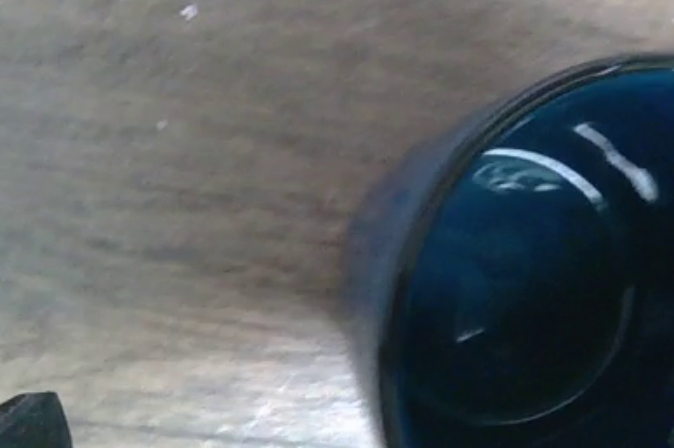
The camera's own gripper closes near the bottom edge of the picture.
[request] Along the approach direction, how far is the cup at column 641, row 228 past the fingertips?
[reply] 0.077 m
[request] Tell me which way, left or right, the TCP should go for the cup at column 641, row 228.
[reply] right
